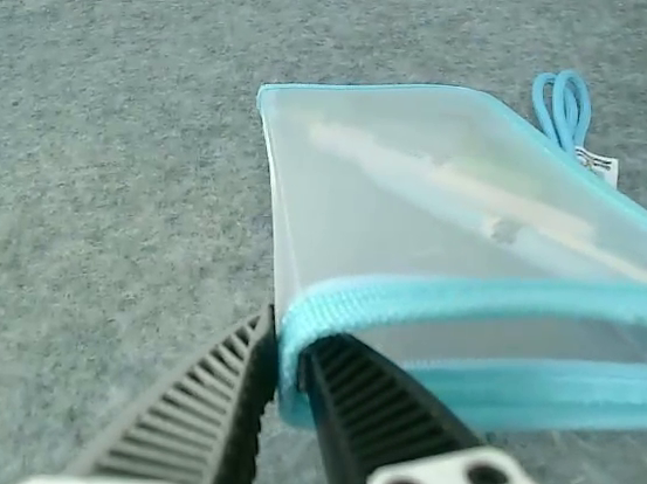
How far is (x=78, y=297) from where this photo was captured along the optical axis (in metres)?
0.237

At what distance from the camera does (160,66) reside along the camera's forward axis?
0.329 m

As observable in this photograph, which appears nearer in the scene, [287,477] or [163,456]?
[163,456]

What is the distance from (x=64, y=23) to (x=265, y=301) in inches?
10.59

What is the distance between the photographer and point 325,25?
34.2cm

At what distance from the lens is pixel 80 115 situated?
309 millimetres

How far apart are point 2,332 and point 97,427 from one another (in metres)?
0.066

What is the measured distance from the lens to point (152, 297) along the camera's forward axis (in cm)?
23.4

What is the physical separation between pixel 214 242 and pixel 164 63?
0.147 metres

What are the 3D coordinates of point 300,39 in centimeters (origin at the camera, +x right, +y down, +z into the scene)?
(-1.5, -13.0, 33.6)

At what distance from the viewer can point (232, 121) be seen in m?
0.296

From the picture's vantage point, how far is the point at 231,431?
8.7 centimetres

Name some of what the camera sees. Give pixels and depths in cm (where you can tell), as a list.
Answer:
- pouch (429, 220)
- small white tag (599, 164): 25.4 cm

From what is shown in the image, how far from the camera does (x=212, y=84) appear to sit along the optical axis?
316 millimetres

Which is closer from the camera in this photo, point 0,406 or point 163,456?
point 163,456

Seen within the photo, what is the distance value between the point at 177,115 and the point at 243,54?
0.206ft

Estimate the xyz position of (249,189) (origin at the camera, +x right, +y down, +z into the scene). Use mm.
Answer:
(-37, -26, 265)

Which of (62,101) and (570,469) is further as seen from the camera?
(62,101)
